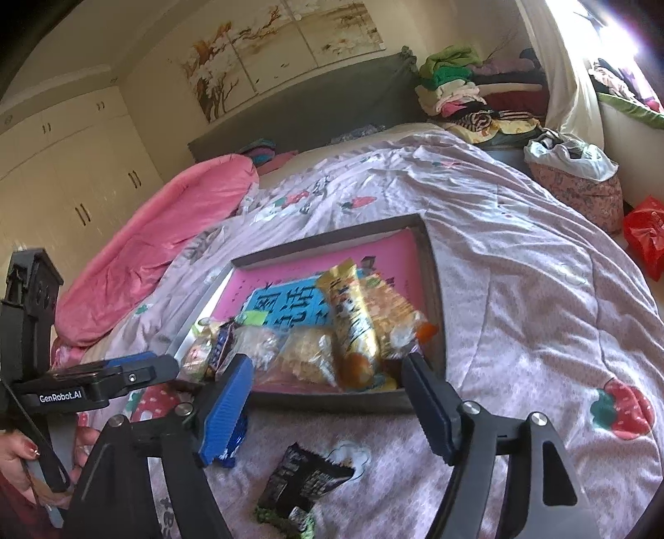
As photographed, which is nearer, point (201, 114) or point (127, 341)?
point (127, 341)

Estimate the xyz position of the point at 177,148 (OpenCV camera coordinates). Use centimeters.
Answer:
(-166.8, -155.3, 211.4)

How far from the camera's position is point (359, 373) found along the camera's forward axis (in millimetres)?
164

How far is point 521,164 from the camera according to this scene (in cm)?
96.8

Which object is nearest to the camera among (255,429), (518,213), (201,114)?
(255,429)

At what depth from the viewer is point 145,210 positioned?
2.378 feet

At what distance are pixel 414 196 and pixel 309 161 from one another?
108.4 centimetres

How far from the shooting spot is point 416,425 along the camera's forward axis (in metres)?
0.148

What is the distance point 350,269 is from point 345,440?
0.441 feet

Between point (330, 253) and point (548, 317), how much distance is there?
0.898 feet

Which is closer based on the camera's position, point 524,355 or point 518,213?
point 524,355

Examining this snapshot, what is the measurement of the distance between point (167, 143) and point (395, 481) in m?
3.234

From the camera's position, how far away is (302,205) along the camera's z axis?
592 mm

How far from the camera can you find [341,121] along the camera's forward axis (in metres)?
1.687

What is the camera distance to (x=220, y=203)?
847mm

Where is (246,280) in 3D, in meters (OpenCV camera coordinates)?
(-0.128, -0.014, 0.378)

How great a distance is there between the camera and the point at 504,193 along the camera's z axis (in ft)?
1.009

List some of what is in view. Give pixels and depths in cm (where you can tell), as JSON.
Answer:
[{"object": "black snack packet", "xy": [305, 481], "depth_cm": 12.6}, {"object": "rolled pink duvet", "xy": [158, 232], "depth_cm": 68.5}, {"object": "red bag", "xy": [645, 236]}]
